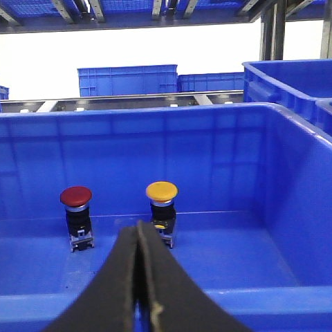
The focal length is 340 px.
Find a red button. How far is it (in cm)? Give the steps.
Pixel: (76, 198)
Edge pixels: (60, 196), (91, 196)
Apparent size = 91 - 60 = 31 px
Actual size ~ 3.8 cm
Depth = focal length * actual size / apparent size = 340 * 3.8 / 31 = 41.7 cm
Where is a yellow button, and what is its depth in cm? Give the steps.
Pixel: (161, 191)
Edge pixels: (146, 192), (178, 192)
Apparent size = 178 - 146 = 32 px
Actual size ~ 3.8 cm
Depth = focal length * actual size / apparent size = 340 * 3.8 / 32 = 40.4 cm
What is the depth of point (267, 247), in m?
0.428
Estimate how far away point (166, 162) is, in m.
0.465
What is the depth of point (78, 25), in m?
2.011
